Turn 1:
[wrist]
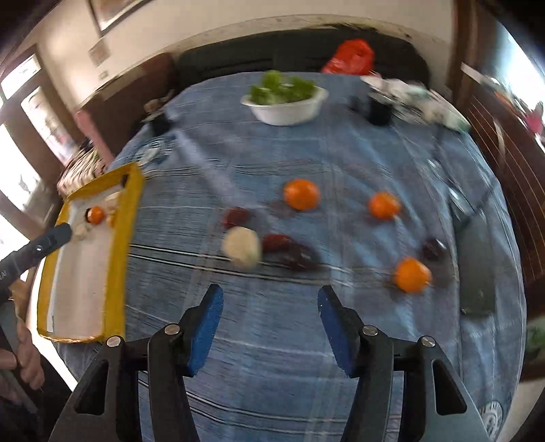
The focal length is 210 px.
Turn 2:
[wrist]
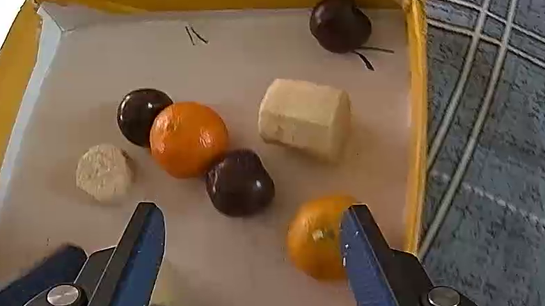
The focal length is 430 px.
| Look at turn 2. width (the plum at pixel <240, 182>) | 27 mm. |
